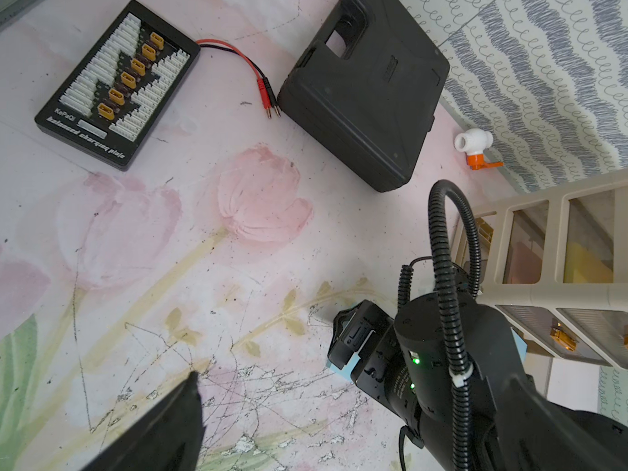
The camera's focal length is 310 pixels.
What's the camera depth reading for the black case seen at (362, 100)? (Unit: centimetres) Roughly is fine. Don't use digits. thirty-seven centimetres
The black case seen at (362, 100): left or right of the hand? right
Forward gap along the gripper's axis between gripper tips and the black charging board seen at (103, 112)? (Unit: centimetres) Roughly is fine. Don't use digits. twenty-one centimetres
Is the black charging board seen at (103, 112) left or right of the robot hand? left
